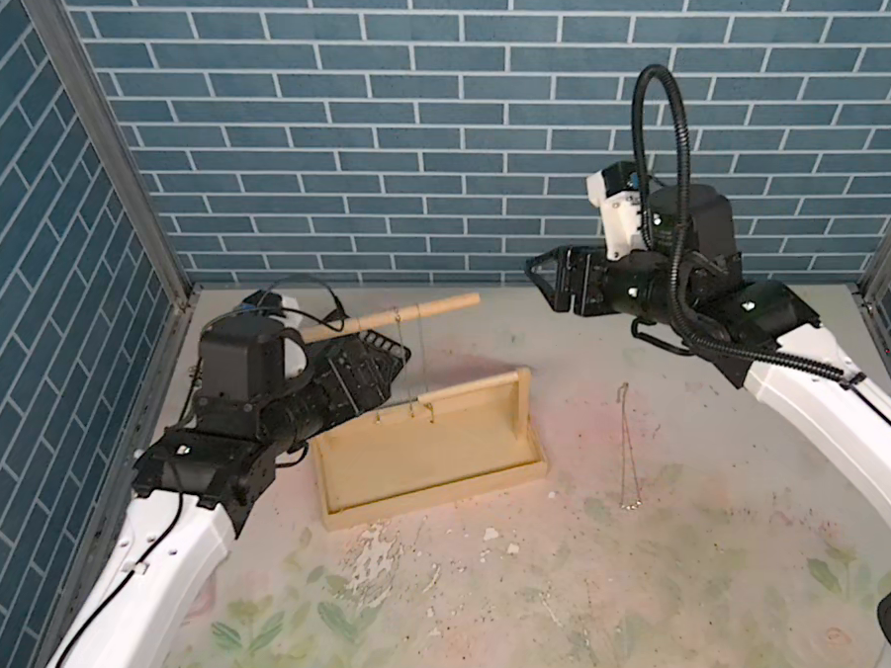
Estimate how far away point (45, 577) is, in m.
0.911
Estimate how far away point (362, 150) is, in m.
1.064
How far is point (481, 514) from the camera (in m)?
0.971
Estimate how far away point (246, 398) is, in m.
0.571
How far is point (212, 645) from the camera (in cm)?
86.1
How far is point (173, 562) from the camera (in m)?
0.478
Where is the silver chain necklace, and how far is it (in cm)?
(630, 484), 99.9 cm
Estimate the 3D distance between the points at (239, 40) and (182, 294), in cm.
48.4
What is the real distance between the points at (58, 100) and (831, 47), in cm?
100.3
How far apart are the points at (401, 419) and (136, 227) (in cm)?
52.1
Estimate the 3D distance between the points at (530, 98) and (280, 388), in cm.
58.4
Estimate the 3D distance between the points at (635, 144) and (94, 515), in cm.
88.1
